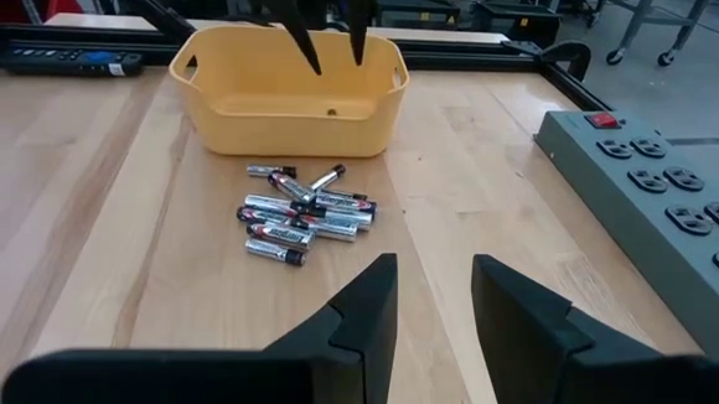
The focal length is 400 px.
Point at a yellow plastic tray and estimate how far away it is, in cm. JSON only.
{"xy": [301, 104], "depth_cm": 46.1}
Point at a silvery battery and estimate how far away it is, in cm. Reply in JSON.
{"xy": [295, 238], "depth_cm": 29.0}
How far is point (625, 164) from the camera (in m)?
0.371
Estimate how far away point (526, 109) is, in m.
0.526
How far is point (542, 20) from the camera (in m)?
2.203
